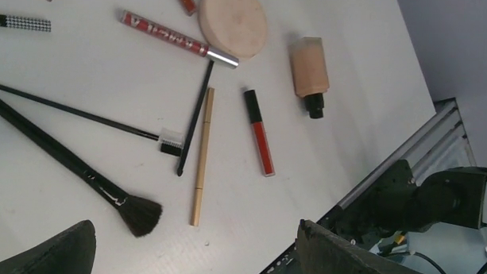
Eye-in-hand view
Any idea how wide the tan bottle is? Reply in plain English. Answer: The width of the tan bottle is 0.040m.
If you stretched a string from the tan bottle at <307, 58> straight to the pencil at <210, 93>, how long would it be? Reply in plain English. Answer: The estimated distance from the pencil at <210, 93> to the tan bottle at <307, 58> is 0.142m.
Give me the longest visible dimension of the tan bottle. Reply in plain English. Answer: In the real world, the longest dimension of the tan bottle is about 0.101m.
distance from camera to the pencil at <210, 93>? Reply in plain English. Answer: Along the camera's viewing axis, the pencil at <210, 93> is 0.376m out.
